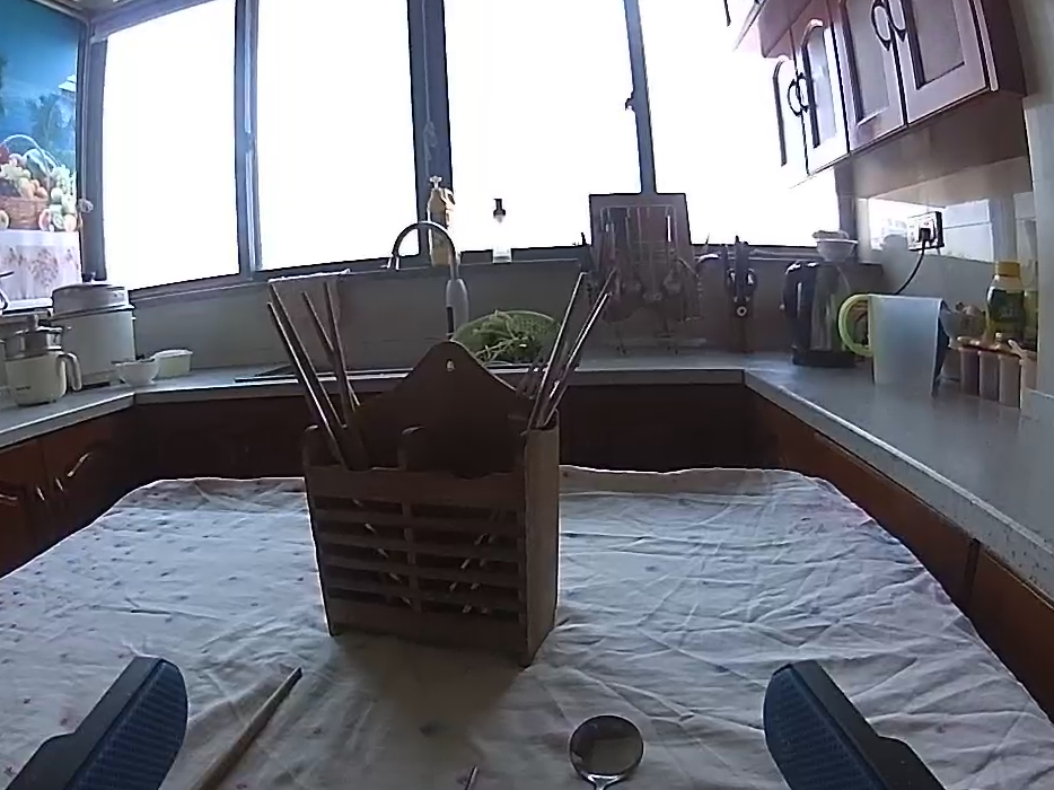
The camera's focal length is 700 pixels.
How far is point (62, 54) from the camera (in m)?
1.95
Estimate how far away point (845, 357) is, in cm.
132.4
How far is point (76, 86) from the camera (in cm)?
206.5
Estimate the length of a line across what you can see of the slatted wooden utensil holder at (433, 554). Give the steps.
Real span ≈ 19.1 cm
Opposite edges: (427, 641), (435, 345)
Span in the image = √((435 - 427)² + (641 - 345)²) = 296 px
